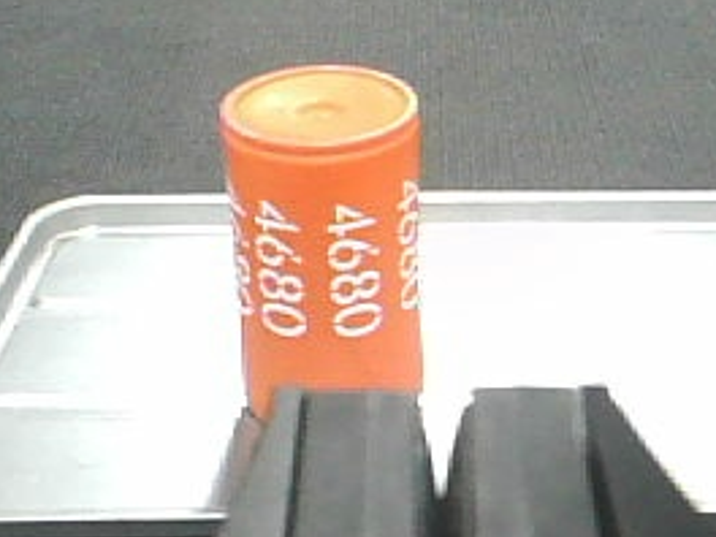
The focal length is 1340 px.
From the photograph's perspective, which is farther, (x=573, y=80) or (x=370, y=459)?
(x=573, y=80)

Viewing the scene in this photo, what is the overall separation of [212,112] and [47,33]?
10.9cm

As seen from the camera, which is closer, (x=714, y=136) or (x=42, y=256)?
(x=42, y=256)

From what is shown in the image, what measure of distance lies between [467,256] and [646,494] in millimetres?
303

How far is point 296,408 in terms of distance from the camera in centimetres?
11.1

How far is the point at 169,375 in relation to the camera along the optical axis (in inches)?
13.94

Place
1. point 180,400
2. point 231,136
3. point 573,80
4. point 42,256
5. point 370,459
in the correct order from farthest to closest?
point 573,80, point 42,256, point 180,400, point 231,136, point 370,459

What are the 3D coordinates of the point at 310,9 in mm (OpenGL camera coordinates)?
(-21, 113, -578)

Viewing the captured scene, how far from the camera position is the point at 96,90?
0.51 meters

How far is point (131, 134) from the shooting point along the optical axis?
0.48 m

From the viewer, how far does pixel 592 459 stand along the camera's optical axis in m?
0.10

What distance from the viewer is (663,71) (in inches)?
20.04

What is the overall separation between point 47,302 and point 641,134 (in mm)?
210

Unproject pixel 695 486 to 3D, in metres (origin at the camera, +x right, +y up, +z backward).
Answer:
(0.078, -0.050, -0.316)

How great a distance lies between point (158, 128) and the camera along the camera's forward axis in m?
0.48

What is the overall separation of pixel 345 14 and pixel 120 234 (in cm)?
19.5

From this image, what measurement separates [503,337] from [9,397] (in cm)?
12.8

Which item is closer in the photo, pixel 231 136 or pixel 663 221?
pixel 231 136

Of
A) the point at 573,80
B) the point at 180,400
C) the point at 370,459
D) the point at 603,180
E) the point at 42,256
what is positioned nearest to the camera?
the point at 370,459

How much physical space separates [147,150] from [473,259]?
134 mm

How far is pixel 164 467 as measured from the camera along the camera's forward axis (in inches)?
12.78

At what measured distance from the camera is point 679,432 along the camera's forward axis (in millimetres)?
328

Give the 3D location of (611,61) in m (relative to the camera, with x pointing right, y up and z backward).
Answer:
(0.100, 0.082, -0.520)
